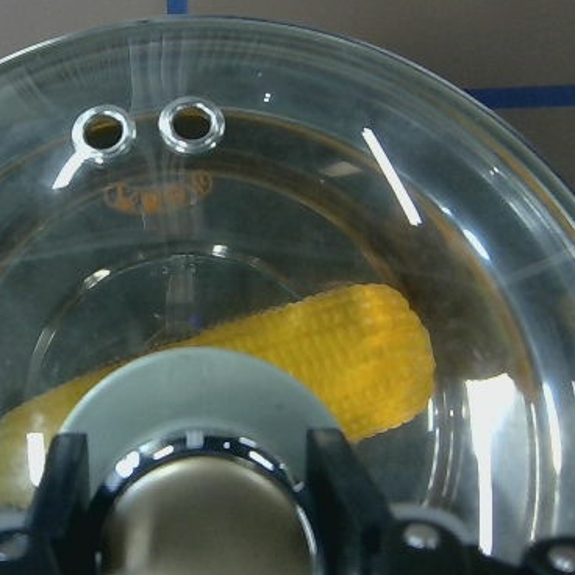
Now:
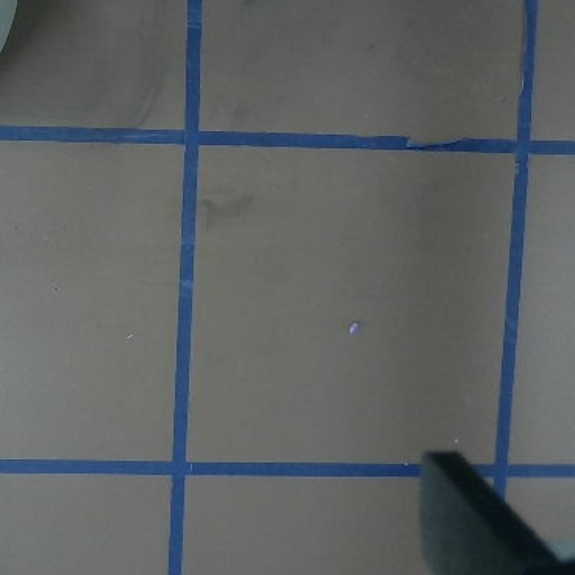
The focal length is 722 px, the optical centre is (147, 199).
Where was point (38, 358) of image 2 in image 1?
out of view
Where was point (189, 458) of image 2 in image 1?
out of view
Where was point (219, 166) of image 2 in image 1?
out of view
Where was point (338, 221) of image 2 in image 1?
out of view
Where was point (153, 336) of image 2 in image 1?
out of view
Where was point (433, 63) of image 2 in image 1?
out of view
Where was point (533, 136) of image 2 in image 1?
out of view
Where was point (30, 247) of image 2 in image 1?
out of view
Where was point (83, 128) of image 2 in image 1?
out of view
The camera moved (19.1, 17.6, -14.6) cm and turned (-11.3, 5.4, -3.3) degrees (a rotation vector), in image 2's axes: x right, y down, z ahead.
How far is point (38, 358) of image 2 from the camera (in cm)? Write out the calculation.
In image 1: out of view, so can't triangulate
Depth by eye ≈ 51.0 cm
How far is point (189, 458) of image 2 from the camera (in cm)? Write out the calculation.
In image 1: out of view, so can't triangulate
Depth by eye ≈ 52.0 cm
